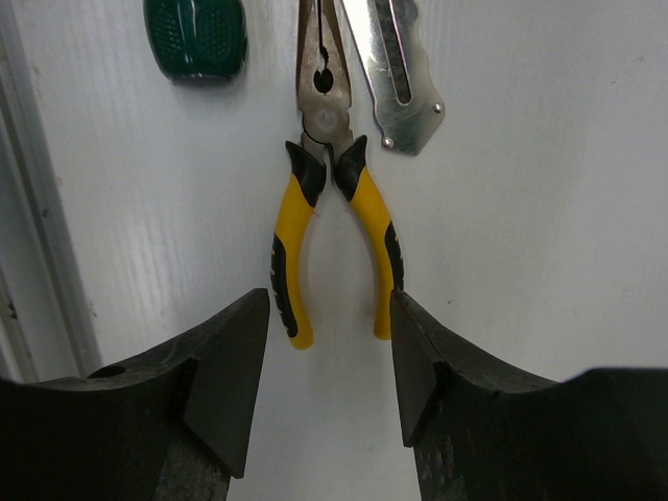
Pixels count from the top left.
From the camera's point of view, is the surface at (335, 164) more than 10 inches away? No.
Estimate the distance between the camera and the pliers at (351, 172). Around 6.7 inches.
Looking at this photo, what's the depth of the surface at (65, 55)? Around 6.2 inches.
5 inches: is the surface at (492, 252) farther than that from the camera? Yes.
